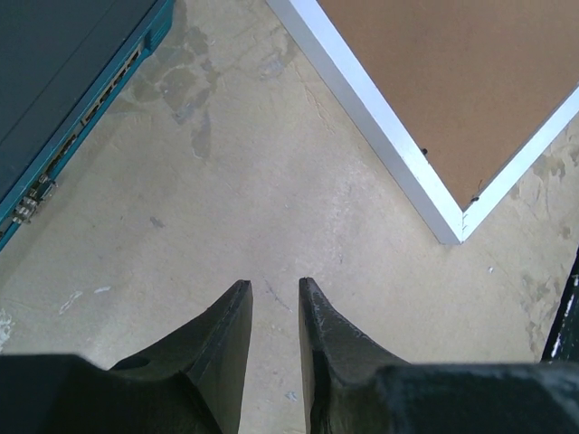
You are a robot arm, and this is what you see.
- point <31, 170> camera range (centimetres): 19.7
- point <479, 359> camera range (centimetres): 34.2
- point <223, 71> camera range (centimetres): 27.7
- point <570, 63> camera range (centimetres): 39.0
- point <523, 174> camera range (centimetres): 37.1
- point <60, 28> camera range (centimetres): 20.4
